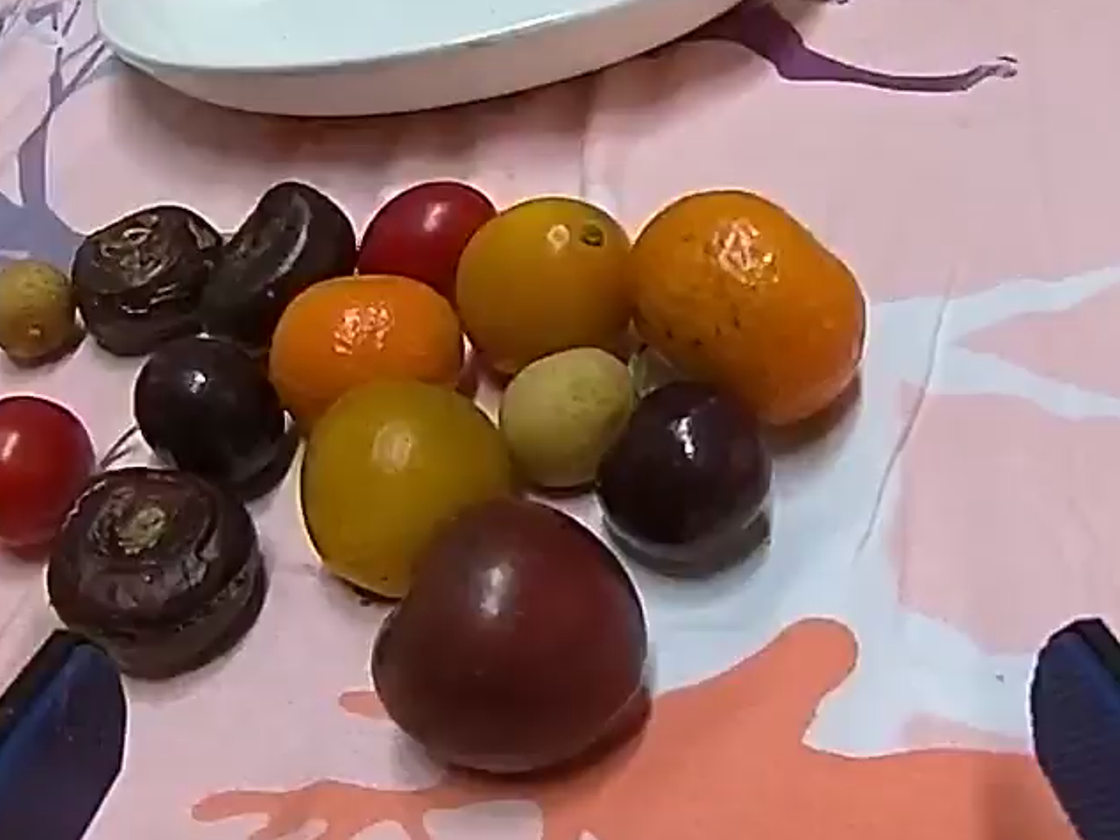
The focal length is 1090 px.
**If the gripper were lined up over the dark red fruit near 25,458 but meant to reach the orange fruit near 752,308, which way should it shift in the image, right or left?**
right

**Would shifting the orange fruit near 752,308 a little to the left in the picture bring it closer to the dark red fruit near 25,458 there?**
yes

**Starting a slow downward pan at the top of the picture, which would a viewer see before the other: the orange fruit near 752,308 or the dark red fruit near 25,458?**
the orange fruit

